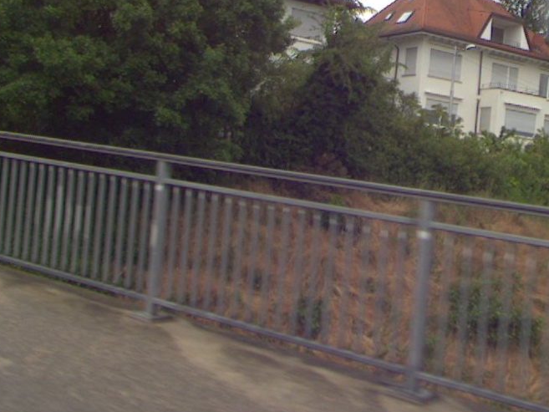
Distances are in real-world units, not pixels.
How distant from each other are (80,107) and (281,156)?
7861 millimetres

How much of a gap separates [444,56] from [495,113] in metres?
5.10

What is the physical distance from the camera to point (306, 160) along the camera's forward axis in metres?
24.6

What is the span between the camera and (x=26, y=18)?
650 inches

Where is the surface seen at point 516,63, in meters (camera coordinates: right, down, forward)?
(17.66, -10.03, 58.18)

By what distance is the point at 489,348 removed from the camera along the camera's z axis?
73.2 feet

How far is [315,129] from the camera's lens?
79.0 feet

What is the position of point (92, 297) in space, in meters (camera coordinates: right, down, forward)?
(-3.87, 1.89, 18.41)

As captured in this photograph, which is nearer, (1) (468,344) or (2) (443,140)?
(1) (468,344)

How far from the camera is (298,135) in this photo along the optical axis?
2430cm

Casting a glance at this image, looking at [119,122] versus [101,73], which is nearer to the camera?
[101,73]

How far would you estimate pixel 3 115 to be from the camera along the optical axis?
805 inches

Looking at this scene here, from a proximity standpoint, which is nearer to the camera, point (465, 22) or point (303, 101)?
point (303, 101)

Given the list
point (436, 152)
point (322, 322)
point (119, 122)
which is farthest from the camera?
point (436, 152)

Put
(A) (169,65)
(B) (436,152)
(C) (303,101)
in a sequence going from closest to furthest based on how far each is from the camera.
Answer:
1. (A) (169,65)
2. (C) (303,101)
3. (B) (436,152)

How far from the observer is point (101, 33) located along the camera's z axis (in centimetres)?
1975

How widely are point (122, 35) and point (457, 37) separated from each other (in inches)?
1631

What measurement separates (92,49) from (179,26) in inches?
71.3

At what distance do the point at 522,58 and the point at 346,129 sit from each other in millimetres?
38174

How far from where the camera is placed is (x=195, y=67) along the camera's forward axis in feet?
59.9

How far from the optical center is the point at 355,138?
83.4 feet

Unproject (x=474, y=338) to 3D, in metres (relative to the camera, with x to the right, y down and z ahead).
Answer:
(5.43, 3.43, 21.96)

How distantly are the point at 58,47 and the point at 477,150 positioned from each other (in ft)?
55.3
